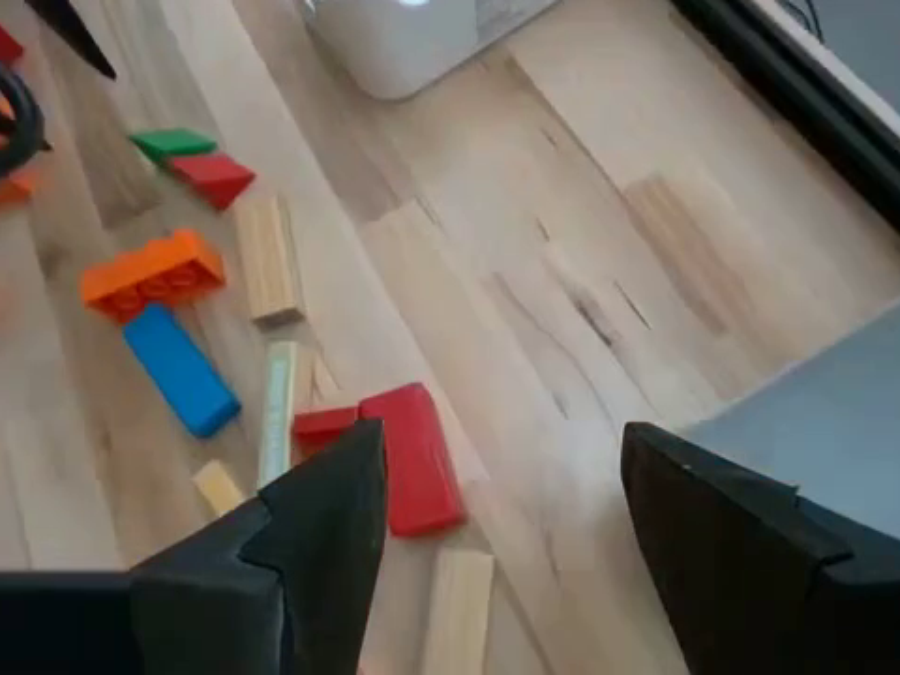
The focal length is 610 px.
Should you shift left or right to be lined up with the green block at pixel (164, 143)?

Left

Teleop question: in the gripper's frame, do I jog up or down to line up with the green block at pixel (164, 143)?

Up

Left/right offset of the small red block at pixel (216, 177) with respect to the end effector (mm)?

148 mm left

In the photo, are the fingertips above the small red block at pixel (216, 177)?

No

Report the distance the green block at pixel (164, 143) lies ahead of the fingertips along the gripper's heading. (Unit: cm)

28 cm

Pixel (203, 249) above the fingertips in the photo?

Yes

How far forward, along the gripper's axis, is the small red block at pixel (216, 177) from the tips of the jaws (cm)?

26 cm

